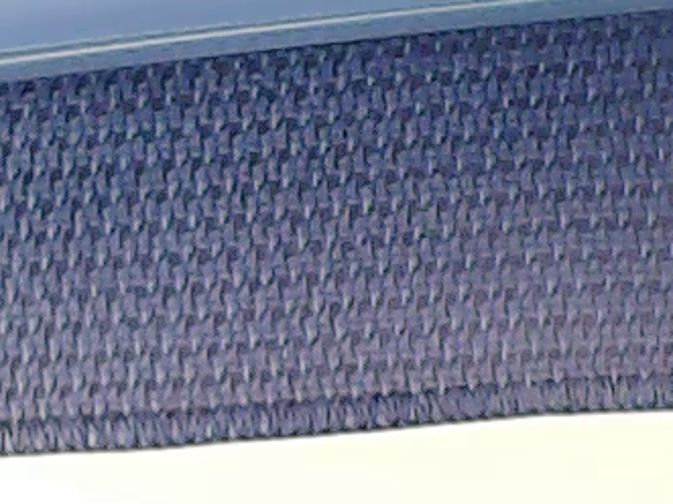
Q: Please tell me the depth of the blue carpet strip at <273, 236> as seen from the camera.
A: 327 mm
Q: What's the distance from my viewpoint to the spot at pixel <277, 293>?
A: 328 mm
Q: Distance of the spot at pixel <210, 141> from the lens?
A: 327 mm
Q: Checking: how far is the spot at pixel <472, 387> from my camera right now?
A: 330 mm
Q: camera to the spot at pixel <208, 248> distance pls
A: 328 mm
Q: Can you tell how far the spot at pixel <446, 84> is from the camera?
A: 325 mm
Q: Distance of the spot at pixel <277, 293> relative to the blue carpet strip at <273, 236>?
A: 14 mm
